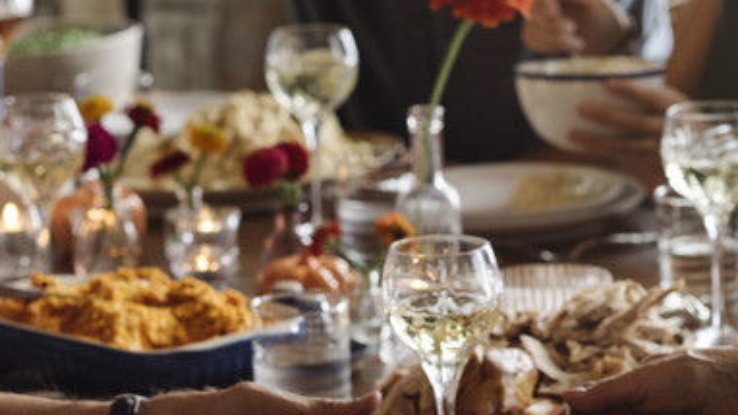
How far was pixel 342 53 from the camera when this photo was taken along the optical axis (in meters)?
2.41

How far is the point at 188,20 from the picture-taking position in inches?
232

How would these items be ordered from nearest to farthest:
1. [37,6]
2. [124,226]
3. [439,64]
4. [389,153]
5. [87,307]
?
[87,307]
[124,226]
[389,153]
[439,64]
[37,6]

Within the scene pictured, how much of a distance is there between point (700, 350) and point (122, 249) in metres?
0.91

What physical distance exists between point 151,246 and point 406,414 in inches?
37.8

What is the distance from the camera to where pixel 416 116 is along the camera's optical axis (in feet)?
6.56

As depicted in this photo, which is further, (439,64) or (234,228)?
(439,64)

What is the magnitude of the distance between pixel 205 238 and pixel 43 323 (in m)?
0.42

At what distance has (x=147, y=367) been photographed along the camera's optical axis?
5.58ft

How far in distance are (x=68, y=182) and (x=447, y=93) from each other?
3.55ft

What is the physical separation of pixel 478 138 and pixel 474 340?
1871 millimetres

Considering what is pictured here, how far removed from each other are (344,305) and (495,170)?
944 millimetres

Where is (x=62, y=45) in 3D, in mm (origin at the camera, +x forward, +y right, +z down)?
(3195, -595, -316)

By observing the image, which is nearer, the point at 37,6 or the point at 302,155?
the point at 302,155

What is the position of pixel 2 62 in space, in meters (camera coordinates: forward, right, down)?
(3.05, -0.68, -0.27)

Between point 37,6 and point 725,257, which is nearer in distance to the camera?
point 725,257

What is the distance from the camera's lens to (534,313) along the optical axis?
5.51 ft

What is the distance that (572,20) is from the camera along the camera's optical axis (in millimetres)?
2834

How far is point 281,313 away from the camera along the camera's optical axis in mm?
1709

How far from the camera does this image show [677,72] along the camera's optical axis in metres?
2.98

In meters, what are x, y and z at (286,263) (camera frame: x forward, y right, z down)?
(1.97, -0.10, 0.07)

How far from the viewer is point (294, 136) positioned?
2644 mm

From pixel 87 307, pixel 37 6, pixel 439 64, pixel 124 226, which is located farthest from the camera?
pixel 37 6
